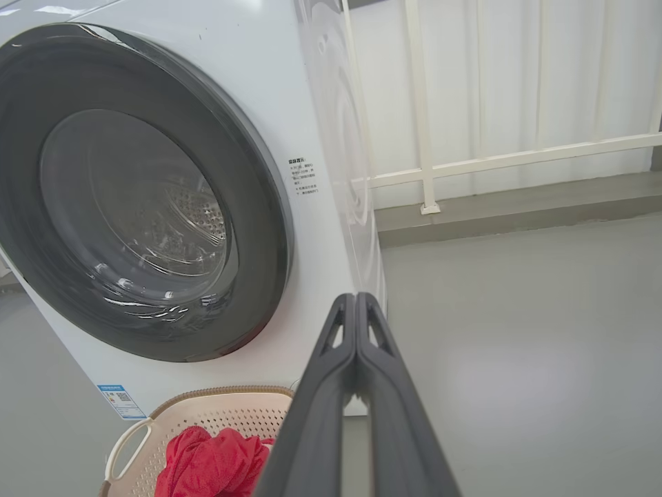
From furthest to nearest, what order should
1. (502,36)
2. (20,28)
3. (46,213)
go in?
(502,36)
(46,213)
(20,28)

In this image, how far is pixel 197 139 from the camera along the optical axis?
0.415m

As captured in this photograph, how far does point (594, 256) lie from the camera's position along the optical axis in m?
0.990

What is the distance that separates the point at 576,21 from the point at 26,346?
7.627 ft

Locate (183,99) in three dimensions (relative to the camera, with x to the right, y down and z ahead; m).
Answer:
(-0.163, -0.164, 0.392)

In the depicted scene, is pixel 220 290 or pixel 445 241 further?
pixel 445 241

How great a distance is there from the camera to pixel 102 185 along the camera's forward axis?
0.551m

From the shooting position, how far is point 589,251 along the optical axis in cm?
101.8

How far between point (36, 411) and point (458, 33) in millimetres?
1765

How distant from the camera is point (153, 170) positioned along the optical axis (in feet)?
1.685

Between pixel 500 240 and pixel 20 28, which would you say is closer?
pixel 20 28

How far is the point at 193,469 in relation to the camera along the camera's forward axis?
1.445ft

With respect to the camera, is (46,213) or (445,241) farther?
(445,241)

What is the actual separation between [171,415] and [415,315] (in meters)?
0.628

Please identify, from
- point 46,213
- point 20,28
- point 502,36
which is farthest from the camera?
point 502,36

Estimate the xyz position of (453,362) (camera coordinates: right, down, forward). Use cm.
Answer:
(27.6, 25.8, 73.2)

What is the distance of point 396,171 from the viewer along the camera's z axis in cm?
140.6

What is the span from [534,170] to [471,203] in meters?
0.277

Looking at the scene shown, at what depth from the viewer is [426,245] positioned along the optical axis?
1.325m

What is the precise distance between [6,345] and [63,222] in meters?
1.264

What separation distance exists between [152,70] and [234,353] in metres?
0.434

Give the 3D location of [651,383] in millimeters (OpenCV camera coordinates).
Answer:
(596, 249, 566)

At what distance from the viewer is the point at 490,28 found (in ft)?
3.865
